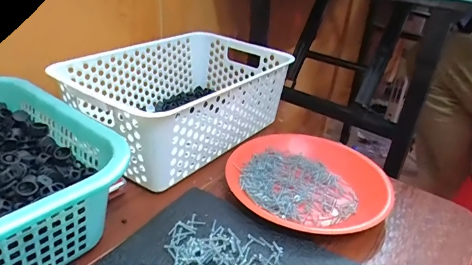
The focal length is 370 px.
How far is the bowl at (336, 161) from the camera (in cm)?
45.5
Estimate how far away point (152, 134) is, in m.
0.492
